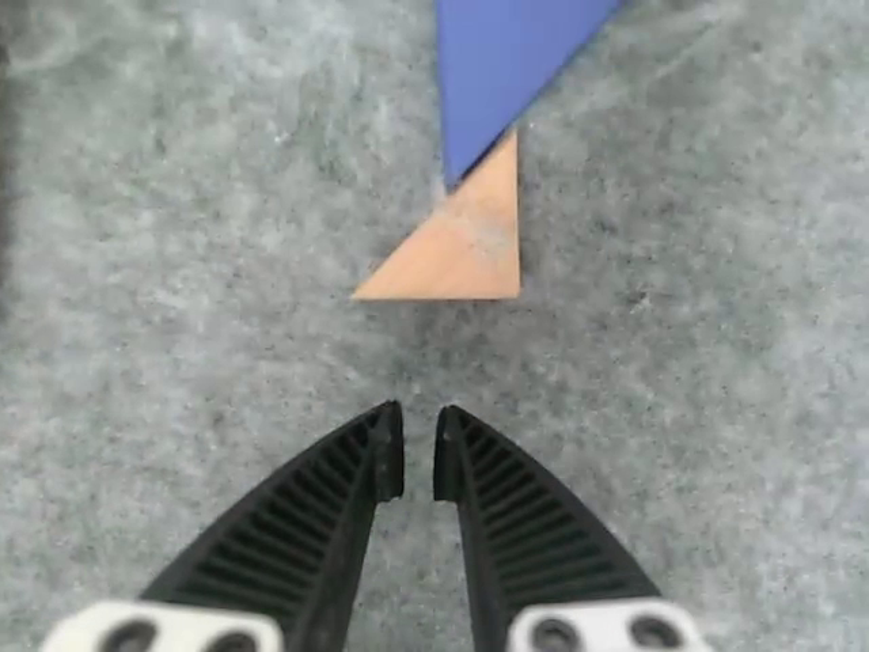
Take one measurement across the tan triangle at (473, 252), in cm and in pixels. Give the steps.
Physical size: about 2.5 cm
Endpoints: (432, 212), (518, 295)
Apparent size = sqrt((518 - 432)^2 + (295 - 212)^2) = 120 px
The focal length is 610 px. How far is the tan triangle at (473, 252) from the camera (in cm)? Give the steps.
Distance from the camera = focal length * physical size / apparent size = 610 * 2.5 / 120 = 12.7 cm
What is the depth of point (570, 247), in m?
0.138
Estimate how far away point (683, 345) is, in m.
0.143
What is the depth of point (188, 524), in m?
0.133
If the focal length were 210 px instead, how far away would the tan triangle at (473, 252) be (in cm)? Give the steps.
Distance from the camera = focal length * physical size / apparent size = 210 * 2.5 / 120 = 4.4 cm
